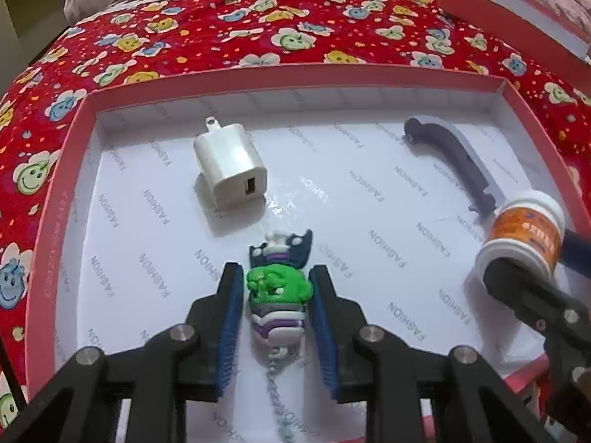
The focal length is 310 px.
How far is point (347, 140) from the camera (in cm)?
17.4
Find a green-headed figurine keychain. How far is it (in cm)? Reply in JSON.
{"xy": [277, 289], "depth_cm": 10.6}
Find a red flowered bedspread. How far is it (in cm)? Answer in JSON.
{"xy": [287, 33], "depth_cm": 24.6}
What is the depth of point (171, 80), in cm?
15.7
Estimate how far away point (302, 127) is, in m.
0.18
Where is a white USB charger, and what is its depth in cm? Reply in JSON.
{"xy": [230, 166], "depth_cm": 13.2}
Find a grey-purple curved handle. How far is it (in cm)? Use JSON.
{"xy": [450, 155], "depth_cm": 16.5}
